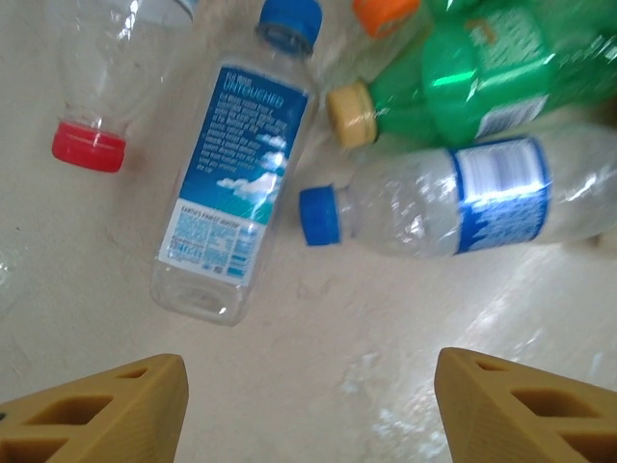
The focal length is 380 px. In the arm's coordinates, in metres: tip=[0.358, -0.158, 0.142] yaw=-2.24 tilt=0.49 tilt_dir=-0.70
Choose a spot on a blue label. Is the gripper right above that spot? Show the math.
Blue label: at (502, 176)
Spot straight below the gripper: (303, 295)
Error right in the image ≈ 0.088 m
Error up in the image ≈ 0.061 m
Image right, in the arm's axes = (cos(yaw), sin(yaw)) = (cos(-2.24), sin(-2.24)) = (-0.620, -0.784)
Image up, in the arm's axes = (-sin(yaw), cos(yaw)) = (0.784, -0.620)
Move = error right * image right + error up * image up = 0.088 * (-0.620, -0.784) + 0.061 * (0.784, -0.620) = (-0.007, -0.107) m
Target = tip + move = (0.358, -0.158) + (-0.007, -0.107) = (0.351, -0.265) m
Length of the move = sqrt((-0.007)^2 + (-0.107)^2) = 0.107 m
Lined up (within 0.02 m)? 0.107 >= 0.02, so no
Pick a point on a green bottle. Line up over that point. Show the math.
Green bottle: at (499, 63)
Spot straight below the gripper: (303, 295)
Error right in the image ≈ 0.085 m
Error up in the image ≈ 0.109 m
Image right, in the arm's axes = (cos(yaw), sin(yaw)) = (cos(-2.24), sin(-2.24)) = (-0.620, -0.784)
Image up, in the arm's axes = (-sin(yaw), cos(yaw)) = (0.784, -0.620)
Move = error right * image right + error up * image up = 0.085 * (-0.620, -0.784) + 0.109 * (0.784, -0.620) = (0.033, -0.134) m
Target = tip + move = (0.358, -0.158) + (0.033, -0.134) = (0.391, -0.292) m
Length of the move = sqrt(0.033^2 + (-0.134)^2) = 0.138 m
Lined up before the move (within 0.02 m)? 0.138 >= 0.02, so no
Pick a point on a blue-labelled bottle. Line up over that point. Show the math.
Blue-labelled bottle: at (262, 92)
Spot straight below the gripper: (303, 295)
Error right in the image ≈ -0.019 m
Error up in the image ≈ 0.095 m
Image right, in the arm's axes = (cos(yaw), sin(yaw)) = (cos(-2.24), sin(-2.24)) = (-0.620, -0.784)
Image up, in the arm's axes = (-sin(yaw), cos(yaw)) = (0.784, -0.620)
Move = error right * image right + error up * image up = -0.019 * (-0.620, -0.784) + 0.095 * (0.784, -0.620) = (0.086, -0.044) m
Target = tip + move = (0.358, -0.158) + (0.086, -0.044) = (0.444, -0.202) m
Length of the move = sqrt(0.086^2 + (-0.044)^2) = 0.097 m
Lined up before the move (within 0.02 m)? 0.097 >= 0.02, so no
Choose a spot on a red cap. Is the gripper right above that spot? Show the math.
Red cap: at (80, 145)
Spot straight below the gripper: (303, 295)
Error right in the image ≈ -0.107 m
Error up in the image ≈ 0.076 m
Image right, in the arm's axes = (cos(yaw), sin(yaw)) = (cos(-2.24), sin(-2.24)) = (-0.620, -0.784)
Image up, in the arm's axes = (-sin(yaw), cos(yaw)) = (0.784, -0.620)
Move = error right * image right + error up * image up = -0.107 * (-0.620, -0.784) + 0.076 * (0.784, -0.620) = (0.126, 0.037) m
Target = tip + move = (0.358, -0.158) + (0.126, 0.037) = (0.484, -0.121) m
Length of the move = sqrt(0.126^2 + 0.037^2) = 0.131 m
Lined up (within 0.02 m)? 0.131 >= 0.02, so no
